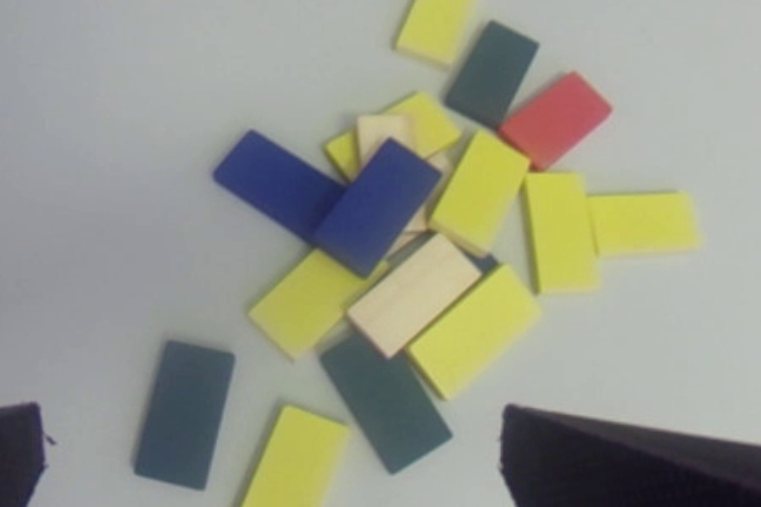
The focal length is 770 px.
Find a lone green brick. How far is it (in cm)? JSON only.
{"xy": [183, 412], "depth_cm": 22.3}
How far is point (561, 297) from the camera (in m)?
0.24
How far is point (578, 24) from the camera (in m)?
0.28
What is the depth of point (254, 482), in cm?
21.3
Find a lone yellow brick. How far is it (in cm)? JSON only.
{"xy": [291, 475], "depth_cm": 21.3}
